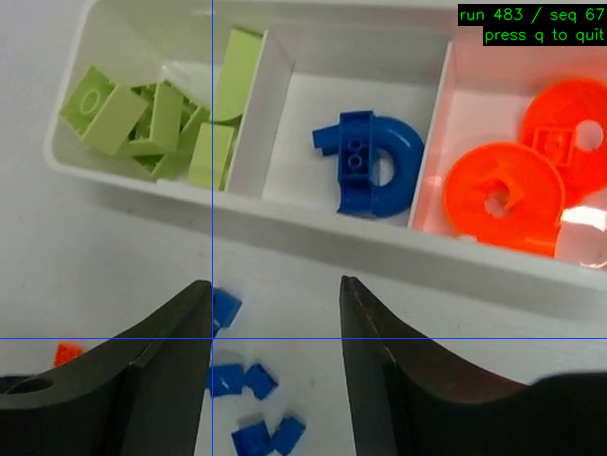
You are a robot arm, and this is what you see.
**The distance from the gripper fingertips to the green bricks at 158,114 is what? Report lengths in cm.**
13.4 cm.

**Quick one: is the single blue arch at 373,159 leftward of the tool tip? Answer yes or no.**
No.

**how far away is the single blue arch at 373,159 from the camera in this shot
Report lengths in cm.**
22.7 cm.

